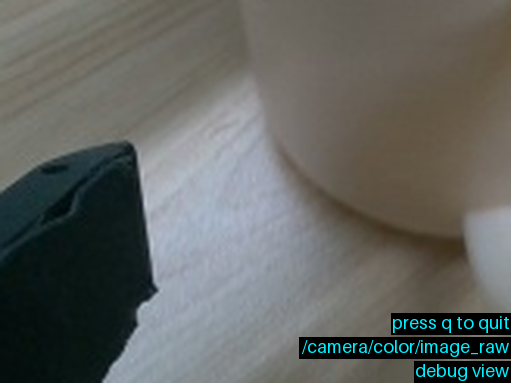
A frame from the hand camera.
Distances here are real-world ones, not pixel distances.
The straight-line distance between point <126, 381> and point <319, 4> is 8 cm.
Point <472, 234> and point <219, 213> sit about 5 cm from each other.
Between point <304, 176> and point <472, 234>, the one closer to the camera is point <472, 234>.
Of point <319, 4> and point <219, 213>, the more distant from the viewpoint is point <219, 213>.
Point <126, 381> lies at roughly 13 cm from the camera.
